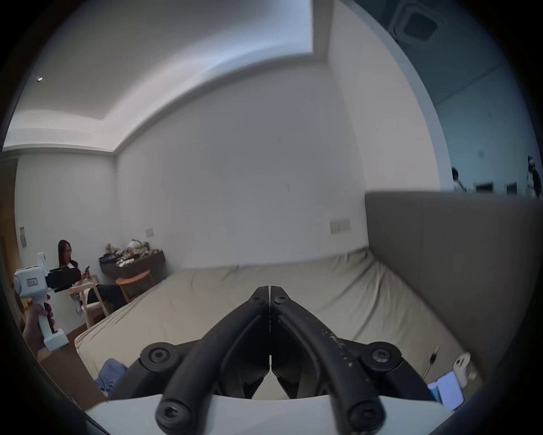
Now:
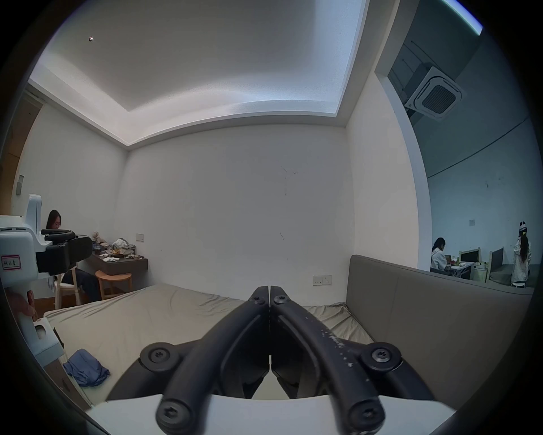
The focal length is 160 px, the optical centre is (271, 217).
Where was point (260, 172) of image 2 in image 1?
[248, 127]
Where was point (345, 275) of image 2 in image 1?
[362, 216]
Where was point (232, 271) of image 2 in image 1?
[245, 236]
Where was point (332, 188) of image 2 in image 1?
[329, 125]
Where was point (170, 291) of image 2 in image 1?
[189, 274]
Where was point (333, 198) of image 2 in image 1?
[332, 136]
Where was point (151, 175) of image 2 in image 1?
[142, 169]
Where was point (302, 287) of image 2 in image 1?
[320, 237]
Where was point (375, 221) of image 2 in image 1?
[382, 149]
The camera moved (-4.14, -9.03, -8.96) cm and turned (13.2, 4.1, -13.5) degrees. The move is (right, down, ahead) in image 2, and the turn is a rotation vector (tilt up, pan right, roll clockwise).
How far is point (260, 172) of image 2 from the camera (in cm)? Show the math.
In image 1: (248, 127)
Lens distortion: too large to triangulate
Estimated depth: about 153.2 cm
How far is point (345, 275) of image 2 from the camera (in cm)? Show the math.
In image 1: (362, 216)
Lens distortion: too large to triangulate
Estimated depth: about 132.7 cm
